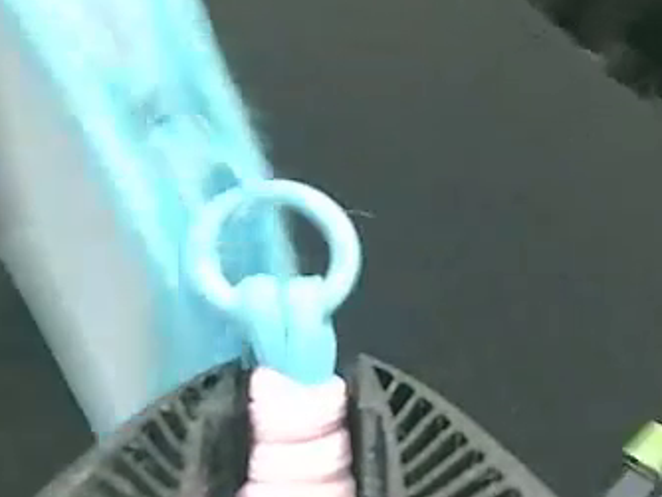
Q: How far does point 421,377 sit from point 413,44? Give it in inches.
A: Approximately 6.8 inches.
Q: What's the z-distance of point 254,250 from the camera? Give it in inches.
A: I'd say 5.9 inches.
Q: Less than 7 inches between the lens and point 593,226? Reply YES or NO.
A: NO.
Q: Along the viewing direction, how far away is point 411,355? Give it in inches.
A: I'd estimate 13.9 inches.
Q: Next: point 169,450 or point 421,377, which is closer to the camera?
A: That would be point 169,450.
